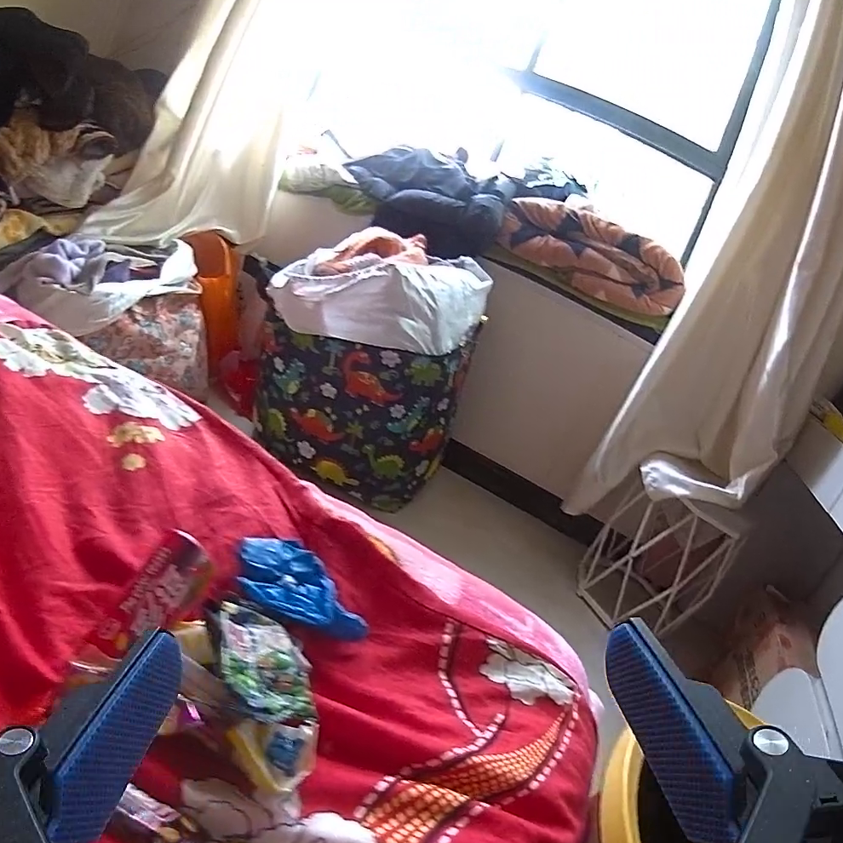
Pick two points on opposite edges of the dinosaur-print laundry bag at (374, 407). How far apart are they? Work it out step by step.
True span ≈ 50.9 cm
Endpoints: (256, 392), (453, 418)
Span in the image = sqrt((453 - 256)^2 + (418 - 392)^2) = 199 px
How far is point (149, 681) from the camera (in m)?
0.09
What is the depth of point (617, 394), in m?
1.35
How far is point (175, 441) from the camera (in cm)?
39.4
